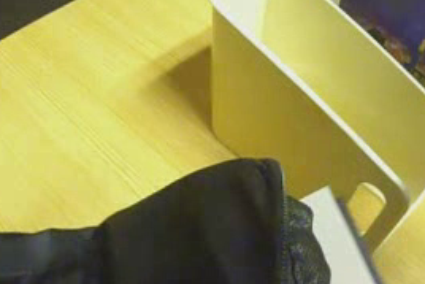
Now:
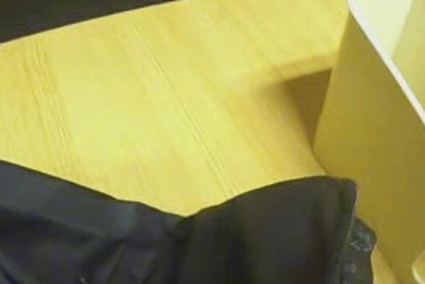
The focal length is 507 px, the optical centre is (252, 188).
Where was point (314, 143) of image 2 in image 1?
[213, 127]
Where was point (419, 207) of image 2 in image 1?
[327, 167]
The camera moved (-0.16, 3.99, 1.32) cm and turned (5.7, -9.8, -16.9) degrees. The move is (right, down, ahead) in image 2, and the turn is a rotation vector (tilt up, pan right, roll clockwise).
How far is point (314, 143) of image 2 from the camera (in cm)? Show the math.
Same point in image 1: (213, 127)
Lens distortion: too large to triangulate
Depth by eye ≈ 52.6 cm
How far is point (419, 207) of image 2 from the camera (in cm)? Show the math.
Same point in image 1: (327, 167)
Lens distortion: too large to triangulate
Depth by eye ≈ 39.4 cm
